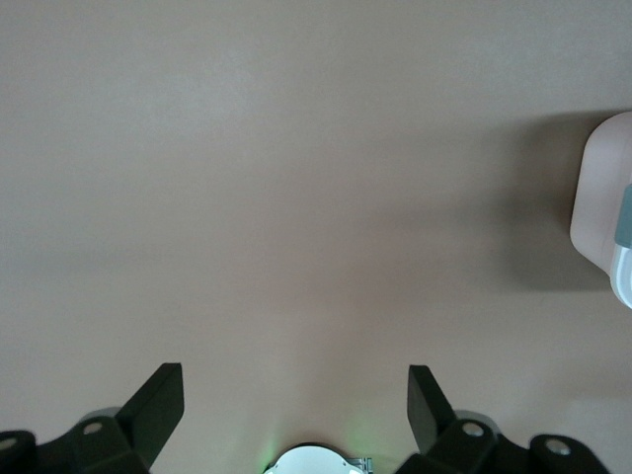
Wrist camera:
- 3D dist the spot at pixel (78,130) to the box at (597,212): 68.6 cm
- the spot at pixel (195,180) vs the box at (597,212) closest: The box at (597,212)
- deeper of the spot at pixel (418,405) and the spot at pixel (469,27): The spot at pixel (469,27)
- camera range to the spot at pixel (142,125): 52.6 cm
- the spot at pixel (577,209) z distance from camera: 51.0 cm
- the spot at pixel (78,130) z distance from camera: 53.2 cm
